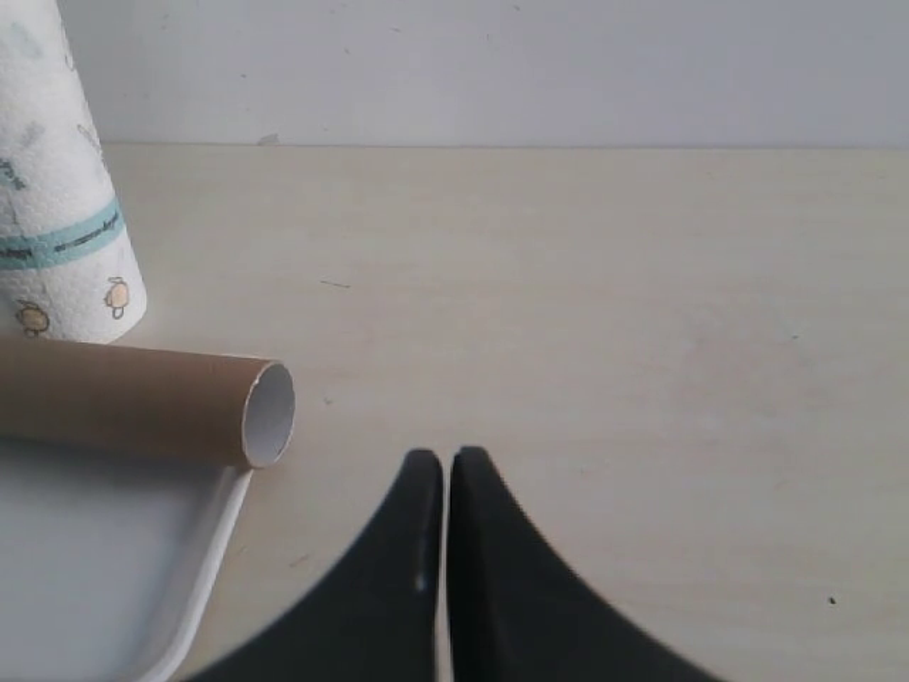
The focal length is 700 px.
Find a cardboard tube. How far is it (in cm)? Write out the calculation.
Position in the image: (115, 398)
Endpoints: (140, 454), (149, 349)
Size in the image = √((149 - 140)² + (454 - 349)²) = 105 px
Physical size ≈ 5.0 cm
Depth = focal length · physical size / size in the image = 700 · 5.0 / 105 = 33.3 cm
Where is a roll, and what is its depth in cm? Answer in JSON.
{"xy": [71, 280], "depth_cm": 39.7}
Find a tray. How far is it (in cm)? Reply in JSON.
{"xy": [115, 540], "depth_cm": 31.3}
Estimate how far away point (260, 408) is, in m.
0.325
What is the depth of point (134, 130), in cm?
67.2
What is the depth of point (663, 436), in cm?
35.8
